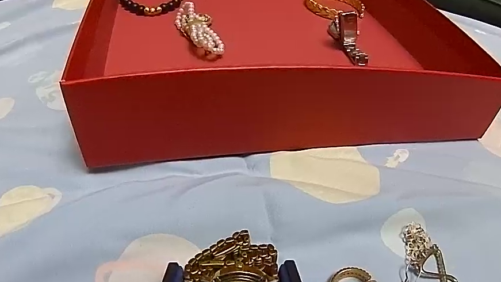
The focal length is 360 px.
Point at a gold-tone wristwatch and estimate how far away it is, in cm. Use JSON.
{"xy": [236, 278], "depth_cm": 11.6}
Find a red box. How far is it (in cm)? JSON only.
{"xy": [140, 96], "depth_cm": 12.8}
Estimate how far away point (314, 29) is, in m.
0.261
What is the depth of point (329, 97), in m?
0.146
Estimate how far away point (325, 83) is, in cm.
14.0
